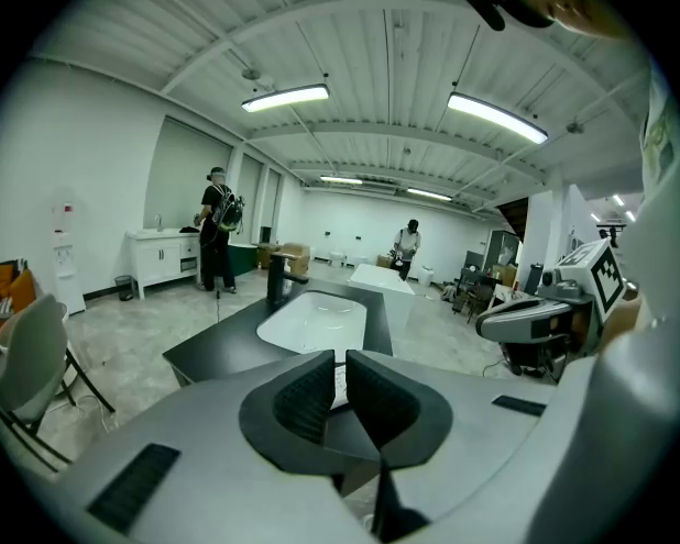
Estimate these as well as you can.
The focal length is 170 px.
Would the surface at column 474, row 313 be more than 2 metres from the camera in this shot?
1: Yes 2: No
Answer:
1: Yes
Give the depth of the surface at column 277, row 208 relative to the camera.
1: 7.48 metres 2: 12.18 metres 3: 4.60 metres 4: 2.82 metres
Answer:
3: 4.60 metres
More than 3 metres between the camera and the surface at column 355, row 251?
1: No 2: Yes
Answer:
2: Yes
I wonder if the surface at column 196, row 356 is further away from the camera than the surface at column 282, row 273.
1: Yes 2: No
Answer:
2: No
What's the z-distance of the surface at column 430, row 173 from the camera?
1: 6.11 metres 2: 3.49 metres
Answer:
2: 3.49 metres
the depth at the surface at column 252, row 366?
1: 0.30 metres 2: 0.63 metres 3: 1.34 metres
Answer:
1: 0.30 metres
